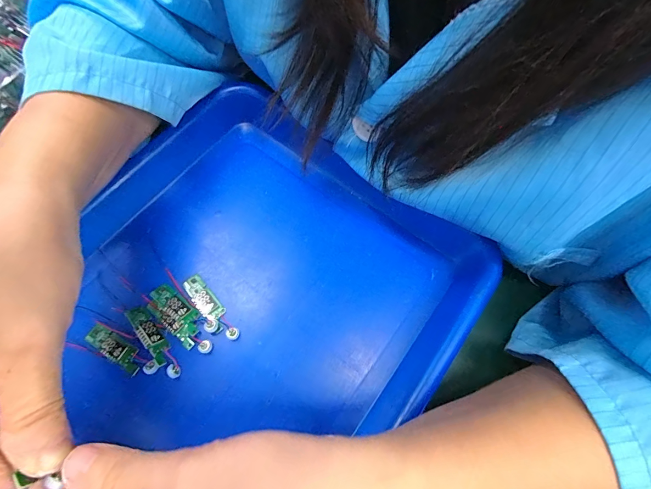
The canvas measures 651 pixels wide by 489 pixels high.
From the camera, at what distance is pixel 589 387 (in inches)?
5.58

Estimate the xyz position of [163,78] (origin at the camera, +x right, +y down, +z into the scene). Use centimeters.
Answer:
(-10.1, -10.3, 20.3)

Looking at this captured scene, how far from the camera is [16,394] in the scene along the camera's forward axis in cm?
11.9

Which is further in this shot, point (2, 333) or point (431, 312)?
point (431, 312)

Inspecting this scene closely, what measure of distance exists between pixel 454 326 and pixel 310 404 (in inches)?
4.10

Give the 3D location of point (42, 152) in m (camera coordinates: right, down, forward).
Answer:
(-0.127, -0.041, 0.146)

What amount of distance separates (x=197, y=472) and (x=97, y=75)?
0.199 m

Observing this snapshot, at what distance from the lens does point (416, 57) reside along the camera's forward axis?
0.141 metres

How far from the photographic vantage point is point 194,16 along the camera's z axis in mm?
212

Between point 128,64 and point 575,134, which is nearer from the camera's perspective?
point 575,134

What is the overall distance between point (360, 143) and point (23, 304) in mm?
182

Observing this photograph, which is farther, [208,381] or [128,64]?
[208,381]

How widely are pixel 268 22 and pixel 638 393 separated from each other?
248mm

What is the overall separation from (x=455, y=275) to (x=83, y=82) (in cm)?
24.4

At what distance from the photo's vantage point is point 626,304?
6.08 inches

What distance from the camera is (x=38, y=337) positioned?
4.78 inches

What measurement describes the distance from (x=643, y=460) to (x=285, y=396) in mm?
174

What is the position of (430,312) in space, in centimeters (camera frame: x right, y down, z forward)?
(7.0, 4.5, 21.6)

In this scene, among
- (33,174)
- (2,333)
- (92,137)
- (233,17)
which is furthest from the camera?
(233,17)

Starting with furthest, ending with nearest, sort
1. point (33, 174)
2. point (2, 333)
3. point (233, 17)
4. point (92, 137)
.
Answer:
point (233, 17) > point (92, 137) > point (33, 174) > point (2, 333)

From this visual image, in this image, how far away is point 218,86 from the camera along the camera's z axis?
0.821ft

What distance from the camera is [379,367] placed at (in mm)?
212

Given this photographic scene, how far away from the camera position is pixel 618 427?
0.131 meters
